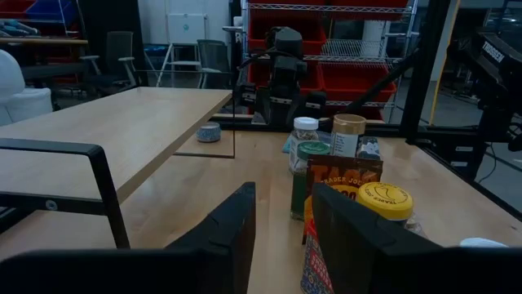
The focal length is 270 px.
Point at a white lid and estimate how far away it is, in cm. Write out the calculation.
Position in the image: (307, 123)
Edges: (294, 123), (318, 123)
Size in pixels = 318 - 294 = 24 px
Physical size ~ 4.3 cm
Distance = focal length * physical size / size in pixels = 270 * 4.3 / 24 = 48.4 cm
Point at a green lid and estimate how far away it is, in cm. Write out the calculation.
Position in the image: (314, 146)
Edges: (298, 151), (329, 151)
Size in pixels = 329 - 298 = 31 px
Physical size ~ 4.3 cm
Distance = focal length * physical size / size in pixels = 270 * 4.3 / 31 = 37.5 cm
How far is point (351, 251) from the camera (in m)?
0.073
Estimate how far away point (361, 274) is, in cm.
6.8
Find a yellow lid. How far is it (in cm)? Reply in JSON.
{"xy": [383, 197], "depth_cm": 23.9}
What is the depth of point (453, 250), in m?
0.040
